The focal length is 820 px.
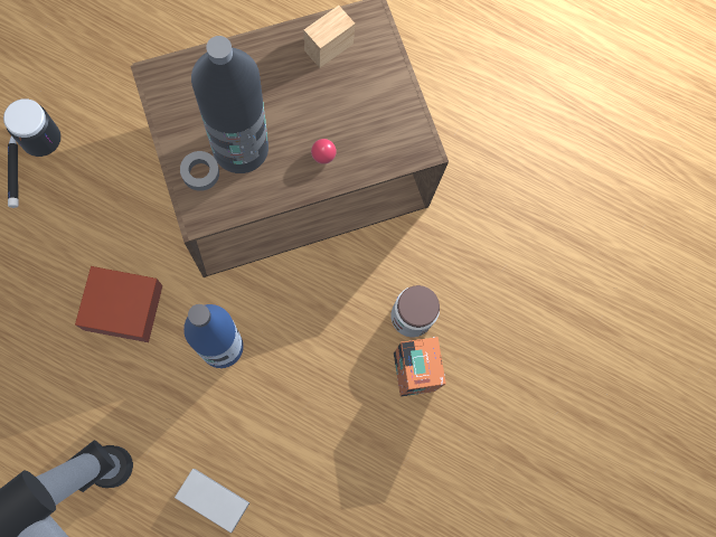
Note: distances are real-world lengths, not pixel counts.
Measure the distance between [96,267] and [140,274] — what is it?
8.5 cm

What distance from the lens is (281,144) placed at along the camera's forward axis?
1.286 metres

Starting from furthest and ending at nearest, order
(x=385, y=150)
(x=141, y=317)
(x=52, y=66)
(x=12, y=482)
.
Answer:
(x=52, y=66) → (x=141, y=317) → (x=385, y=150) → (x=12, y=482)

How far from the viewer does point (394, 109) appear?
131.2 centimetres

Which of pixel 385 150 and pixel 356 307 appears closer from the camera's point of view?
pixel 385 150

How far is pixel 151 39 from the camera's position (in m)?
1.570

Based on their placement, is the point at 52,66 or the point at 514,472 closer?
the point at 514,472

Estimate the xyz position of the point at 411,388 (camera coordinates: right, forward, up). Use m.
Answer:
(0.085, 1.308, -0.192)

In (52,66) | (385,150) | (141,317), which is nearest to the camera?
(385,150)

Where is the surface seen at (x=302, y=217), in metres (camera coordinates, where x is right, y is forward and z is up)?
(-0.101, 1.492, 0.093)

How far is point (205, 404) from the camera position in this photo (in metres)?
1.409

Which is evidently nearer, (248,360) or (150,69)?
(150,69)

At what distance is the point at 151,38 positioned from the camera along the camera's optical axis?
157.1cm

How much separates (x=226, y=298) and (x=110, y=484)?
366 mm

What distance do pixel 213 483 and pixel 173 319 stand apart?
29.4cm

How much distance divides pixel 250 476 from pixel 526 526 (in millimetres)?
477

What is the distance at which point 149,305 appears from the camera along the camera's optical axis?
1.386 meters

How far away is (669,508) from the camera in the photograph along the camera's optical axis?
1.410m

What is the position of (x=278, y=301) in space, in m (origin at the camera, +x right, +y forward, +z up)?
(-0.143, 1.460, -0.059)

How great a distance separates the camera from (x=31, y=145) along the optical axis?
1.446 meters

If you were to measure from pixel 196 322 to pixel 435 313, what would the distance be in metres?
0.422

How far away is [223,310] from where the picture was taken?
125.5 centimetres

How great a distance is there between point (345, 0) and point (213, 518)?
100.0cm
